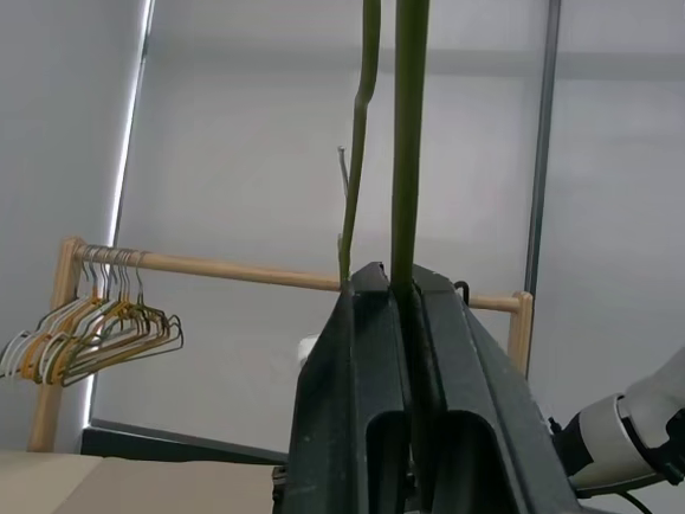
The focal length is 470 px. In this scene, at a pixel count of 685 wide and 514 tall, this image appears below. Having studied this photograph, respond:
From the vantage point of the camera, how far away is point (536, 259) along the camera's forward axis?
4.047ft

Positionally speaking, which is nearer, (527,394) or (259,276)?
(527,394)

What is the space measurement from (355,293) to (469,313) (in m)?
0.019

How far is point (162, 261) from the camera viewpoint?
766 mm

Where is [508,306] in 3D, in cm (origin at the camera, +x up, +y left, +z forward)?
(-8.0, -26.8, 74.7)

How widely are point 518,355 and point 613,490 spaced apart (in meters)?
0.377

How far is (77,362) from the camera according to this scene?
0.644 metres

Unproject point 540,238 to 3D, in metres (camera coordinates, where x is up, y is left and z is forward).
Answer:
(0.049, -0.532, 1.238)

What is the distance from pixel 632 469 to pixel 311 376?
15.19 inches

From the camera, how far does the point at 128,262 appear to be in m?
0.753

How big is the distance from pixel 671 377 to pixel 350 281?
36.5 centimetres

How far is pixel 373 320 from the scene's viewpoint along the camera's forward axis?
0.072m

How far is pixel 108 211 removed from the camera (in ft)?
4.370

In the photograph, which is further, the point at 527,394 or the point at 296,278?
the point at 296,278

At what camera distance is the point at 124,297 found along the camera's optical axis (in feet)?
2.479

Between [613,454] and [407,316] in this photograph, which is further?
[613,454]

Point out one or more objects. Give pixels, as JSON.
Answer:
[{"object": "wire hanger", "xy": [118, 312]}]

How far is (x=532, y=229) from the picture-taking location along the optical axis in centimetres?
123.8
